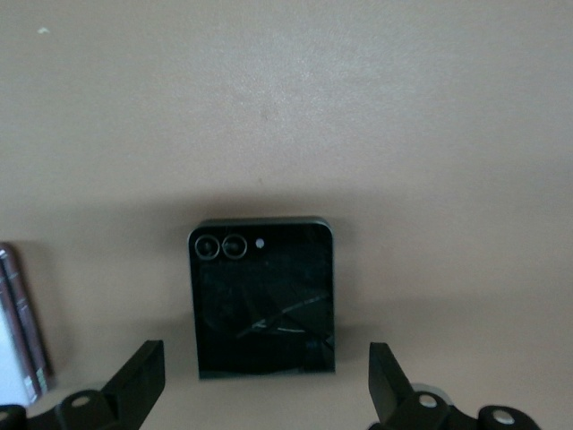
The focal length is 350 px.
From the camera's viewpoint, the closer of pixel (x=393, y=404) and pixel (x=276, y=193) is pixel (x=393, y=404).
Relative to the camera, the pale lavender phone seen at (x=21, y=329) sits at a depth of 17.6 centimetres.
In this image, the depth of pixel (x=415, y=22) is roughly 16.5 centimetres.
The distance separating pixel (x=415, y=22) and the pale lavender phone seen at (x=21, y=329) is roughly 24.9 centimetres.
Pixel (x=249, y=265) is at a depth of 17.1 centimetres.
